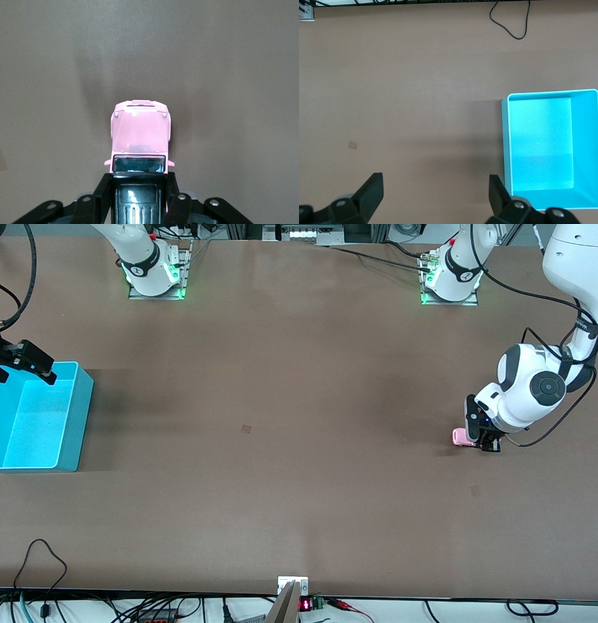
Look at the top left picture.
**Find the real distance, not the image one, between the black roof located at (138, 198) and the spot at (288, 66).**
~0.169m

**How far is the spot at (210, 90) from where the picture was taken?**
~0.162m

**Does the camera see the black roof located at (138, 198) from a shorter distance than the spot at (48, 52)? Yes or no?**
yes

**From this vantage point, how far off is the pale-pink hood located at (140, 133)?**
~0.138m

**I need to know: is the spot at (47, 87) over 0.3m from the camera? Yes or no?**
no

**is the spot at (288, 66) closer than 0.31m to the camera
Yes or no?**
yes

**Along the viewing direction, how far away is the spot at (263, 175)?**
~0.177m

